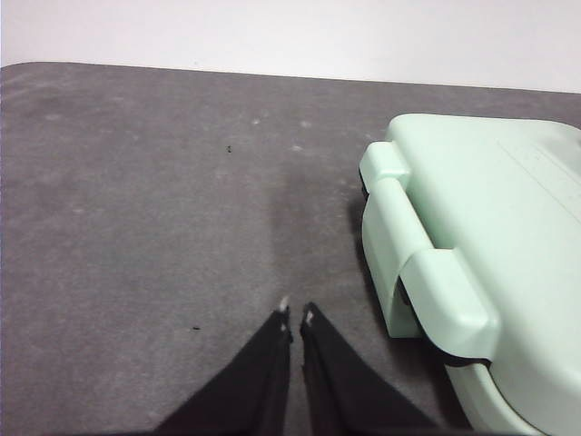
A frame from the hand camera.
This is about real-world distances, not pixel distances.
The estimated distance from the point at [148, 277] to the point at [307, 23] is 507 mm.
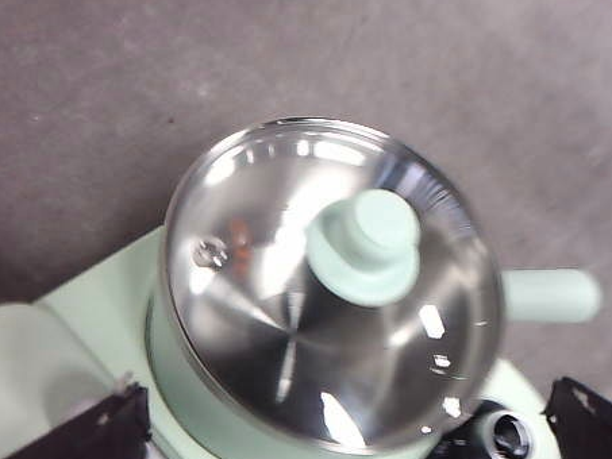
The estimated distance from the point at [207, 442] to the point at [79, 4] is 361 mm.
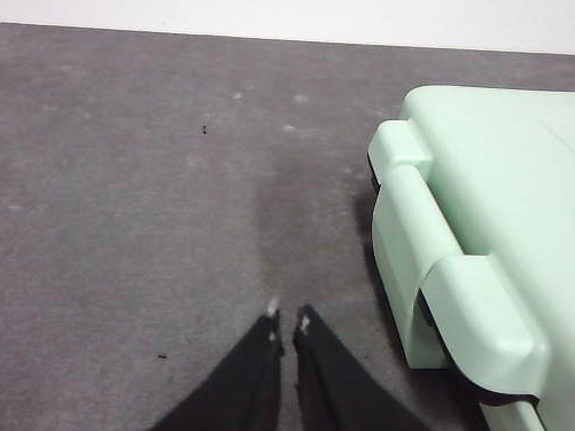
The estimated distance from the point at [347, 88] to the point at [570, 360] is 435 mm.
